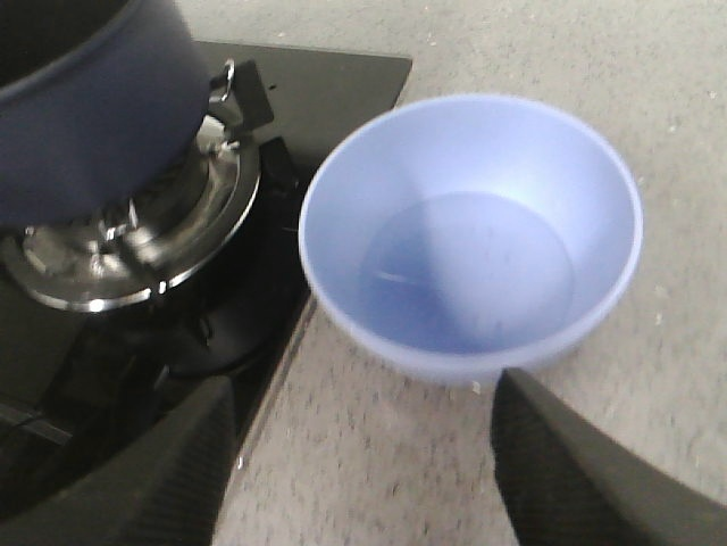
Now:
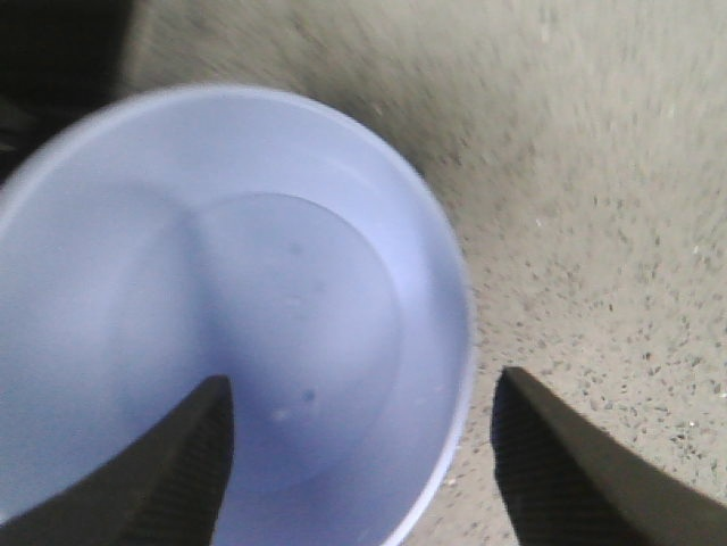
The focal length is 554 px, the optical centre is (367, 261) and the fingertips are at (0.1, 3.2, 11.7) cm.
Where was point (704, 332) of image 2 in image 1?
out of view
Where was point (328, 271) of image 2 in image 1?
[515, 246]
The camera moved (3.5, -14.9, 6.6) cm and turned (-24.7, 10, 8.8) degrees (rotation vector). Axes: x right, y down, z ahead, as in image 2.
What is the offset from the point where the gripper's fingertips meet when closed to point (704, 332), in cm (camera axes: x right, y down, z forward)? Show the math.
Same point in image 1: out of view, so can't triangulate
Depth ≈ 21.7 cm
Right of the camera ≈ 13.0 cm
Down from the camera ≈ 2.8 cm
Offset = (right, down, depth) - fingertips = (13.0, 2.8, 21.7) - (0.1, 3.2, 11.7) = (12.9, -0.4, 10.0) cm
Between the fingers? no
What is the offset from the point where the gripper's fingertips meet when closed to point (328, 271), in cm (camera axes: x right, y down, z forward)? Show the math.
Same point in image 1: (515, 246)
Lens distortion: small
With the camera's turn undone = (515, 246) rotated by (24.7, -10, -8.8) degrees = (401, -25)
Shift in y = -25 - 271 = -296 px
Pixels from centre = -25 - 261 = -286 px
Depth = (focal length × move down - pixels from centre × move ahead) / shift = (554 × (-14.9) - (-286) × 6.6) / (-296) = (-8254.6 - (-1887.6)) / (-296) = -6367 / (-296) = 21.5 cm
Right of the camera = (x - centre x) × depth / focal length = (328 - 367) × 21.5 / 554 = -1.5 cm
Down from the camera = (y - centre y) × depth / focal length = (271 - 261) × 21.5 / 554 = 0.4 cm
Offset = (right, down, depth) - fingertips = (-1.5, 0.4, 21.5) - (0.1, 3.2, 11.7) = (-1.6, -2.8, 9.8) cm
Between the fingers? no
